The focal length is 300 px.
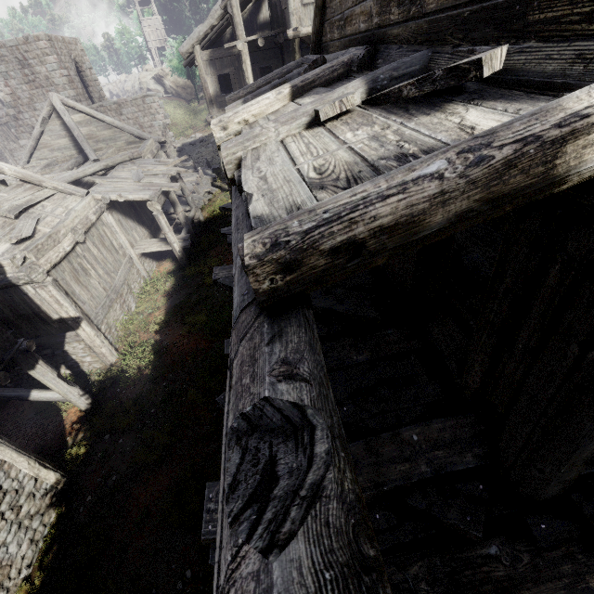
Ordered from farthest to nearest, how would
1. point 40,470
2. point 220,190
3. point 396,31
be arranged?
point 220,190 > point 40,470 > point 396,31

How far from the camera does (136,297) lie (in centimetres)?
1359

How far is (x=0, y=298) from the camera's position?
9234 millimetres

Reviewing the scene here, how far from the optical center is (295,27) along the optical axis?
1199 centimetres

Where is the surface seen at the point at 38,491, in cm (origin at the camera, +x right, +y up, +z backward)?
(-606, -456, -697)

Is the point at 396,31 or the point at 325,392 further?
the point at 396,31

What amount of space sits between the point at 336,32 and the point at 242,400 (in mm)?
7459

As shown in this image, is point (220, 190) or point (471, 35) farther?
point (220, 190)

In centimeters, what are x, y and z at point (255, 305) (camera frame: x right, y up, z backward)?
(-24, -5, -169)

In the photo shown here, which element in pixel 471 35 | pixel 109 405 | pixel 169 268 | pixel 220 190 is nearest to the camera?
pixel 471 35

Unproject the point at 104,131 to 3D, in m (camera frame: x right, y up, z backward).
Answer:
(-12.02, 10.34, -18.53)

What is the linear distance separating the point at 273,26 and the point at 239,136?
19795 mm

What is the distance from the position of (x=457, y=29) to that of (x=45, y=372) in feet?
35.7

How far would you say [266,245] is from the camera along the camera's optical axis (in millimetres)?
1404

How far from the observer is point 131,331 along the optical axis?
12367mm

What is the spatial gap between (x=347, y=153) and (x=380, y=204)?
3.41ft

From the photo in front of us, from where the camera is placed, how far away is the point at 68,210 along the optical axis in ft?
36.7

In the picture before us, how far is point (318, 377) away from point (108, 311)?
12.9 metres

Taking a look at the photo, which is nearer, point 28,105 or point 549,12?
point 549,12

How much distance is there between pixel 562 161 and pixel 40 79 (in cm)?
3325

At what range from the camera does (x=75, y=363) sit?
11.2 metres

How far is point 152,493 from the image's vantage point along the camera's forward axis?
6520 mm

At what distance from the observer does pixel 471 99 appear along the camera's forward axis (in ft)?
6.96
